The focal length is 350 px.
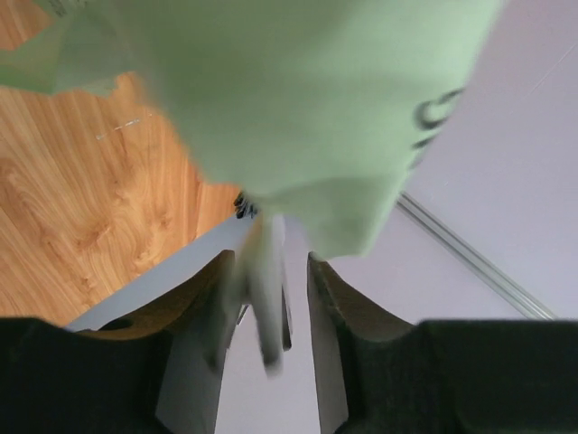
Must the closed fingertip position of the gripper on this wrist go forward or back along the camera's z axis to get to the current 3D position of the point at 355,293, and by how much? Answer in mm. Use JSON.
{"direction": "back", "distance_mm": 50}

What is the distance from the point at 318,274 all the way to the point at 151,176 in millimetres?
327

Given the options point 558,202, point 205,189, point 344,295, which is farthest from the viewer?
point 558,202

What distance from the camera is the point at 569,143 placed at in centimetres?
55.8

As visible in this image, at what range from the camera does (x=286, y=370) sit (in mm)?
560

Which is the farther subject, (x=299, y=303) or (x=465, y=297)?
(x=465, y=297)

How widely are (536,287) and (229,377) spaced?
2.096 ft

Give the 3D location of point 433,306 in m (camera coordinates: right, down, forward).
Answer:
(0.292, 0.183, 0.693)

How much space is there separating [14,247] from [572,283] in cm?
87.4

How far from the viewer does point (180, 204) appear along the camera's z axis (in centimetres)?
47.9

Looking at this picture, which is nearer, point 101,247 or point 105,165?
point 105,165

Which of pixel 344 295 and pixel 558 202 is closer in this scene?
pixel 344 295

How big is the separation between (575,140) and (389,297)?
1.319ft

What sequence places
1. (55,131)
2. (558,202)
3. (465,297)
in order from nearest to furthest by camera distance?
(55,131)
(558,202)
(465,297)

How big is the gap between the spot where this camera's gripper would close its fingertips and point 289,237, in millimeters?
556

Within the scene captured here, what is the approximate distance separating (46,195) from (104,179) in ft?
0.172

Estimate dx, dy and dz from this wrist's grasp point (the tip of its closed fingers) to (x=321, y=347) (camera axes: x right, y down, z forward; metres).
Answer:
(0.016, 0.018, -0.050)

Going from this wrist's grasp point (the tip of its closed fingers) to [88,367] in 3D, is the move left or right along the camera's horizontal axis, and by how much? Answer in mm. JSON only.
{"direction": "left", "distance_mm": 18}

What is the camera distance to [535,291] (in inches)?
28.48

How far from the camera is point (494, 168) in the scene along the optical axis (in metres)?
0.658

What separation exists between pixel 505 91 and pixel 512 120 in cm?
5.1

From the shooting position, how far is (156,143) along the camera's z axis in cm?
36.2

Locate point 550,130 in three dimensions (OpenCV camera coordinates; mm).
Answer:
(432, -137, 568)

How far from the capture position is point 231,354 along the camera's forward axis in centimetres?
55.0

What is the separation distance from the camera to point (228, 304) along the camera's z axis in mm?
126

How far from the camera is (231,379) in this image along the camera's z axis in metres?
0.531

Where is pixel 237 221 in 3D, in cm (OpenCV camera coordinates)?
(-9.3, 1.2, 67.2)
